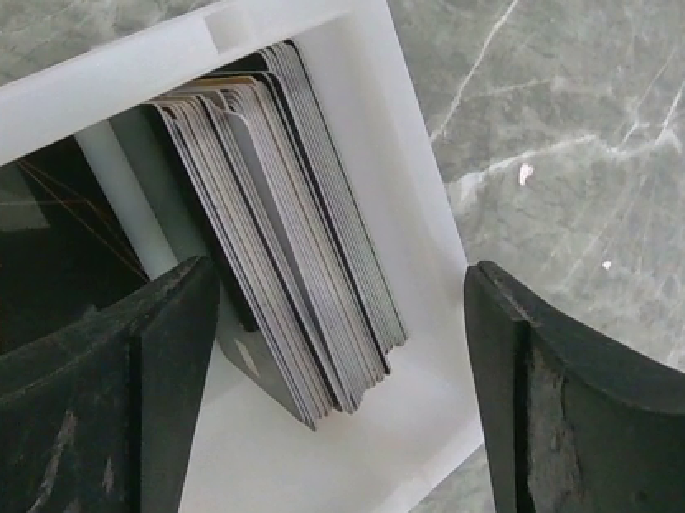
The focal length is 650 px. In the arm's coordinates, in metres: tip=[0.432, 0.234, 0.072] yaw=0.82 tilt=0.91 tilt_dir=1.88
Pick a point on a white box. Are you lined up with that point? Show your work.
White box: at (288, 502)
Where the gripper would land, going straight down: (334, 260)
Error right in the image ≈ -0.017 m
Error up in the image ≈ -0.052 m
Image right, in the arm's axes = (cos(yaw), sin(yaw)) = (cos(0.82), sin(0.82)) = (0.682, 0.731)
Image up, in the arm's axes = (-sin(yaw), cos(yaw)) = (-0.731, 0.682)
Move = error right · image right + error up · image up = -0.017 · (0.682, 0.731) + (-0.052) · (-0.731, 0.682) = (0.026, -0.048) m
Target = tip + move = (0.432, 0.234) + (0.026, -0.048) = (0.458, 0.186) m
Distance to move = √(0.026² + (-0.048)²) = 0.055 m
Lined up (within 0.02 m)? 0.055 ≥ 0.02, so no
